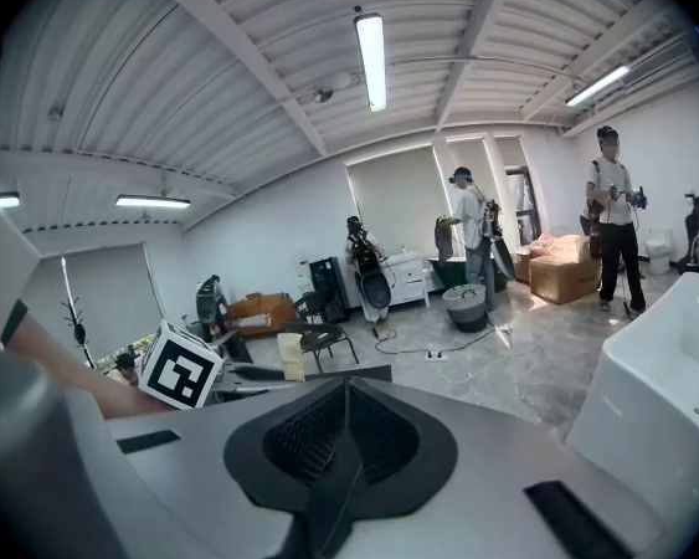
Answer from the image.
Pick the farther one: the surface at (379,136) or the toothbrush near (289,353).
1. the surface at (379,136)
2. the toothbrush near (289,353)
1. the surface at (379,136)
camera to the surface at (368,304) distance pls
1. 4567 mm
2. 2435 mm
2. 2435 mm
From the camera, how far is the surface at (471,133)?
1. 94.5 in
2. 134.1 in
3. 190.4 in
1. 94.5 in
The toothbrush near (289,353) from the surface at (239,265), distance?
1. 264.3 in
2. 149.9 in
2. 149.9 in
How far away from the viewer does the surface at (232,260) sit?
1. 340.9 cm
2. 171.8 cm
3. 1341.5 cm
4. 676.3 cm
1. 340.9 cm
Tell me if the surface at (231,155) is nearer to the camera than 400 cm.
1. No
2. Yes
2. Yes
